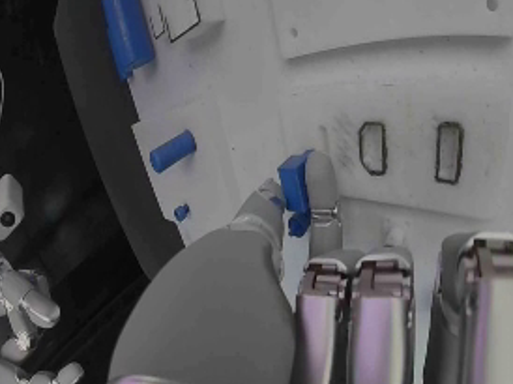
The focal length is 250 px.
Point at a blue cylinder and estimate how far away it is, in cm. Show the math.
Position in the image: (178, 148)
Endpoints: (152, 164), (193, 137)
Size in pixels = √((193 - 152)² + (164 - 137)²) = 49 px
Real size ≈ 3.6 cm
Depth = focal length × real size / size in pixels = 250 × 3.6 / 49 = 18.4 cm
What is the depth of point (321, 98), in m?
0.12
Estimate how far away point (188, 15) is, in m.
0.13
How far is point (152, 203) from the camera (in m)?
0.35
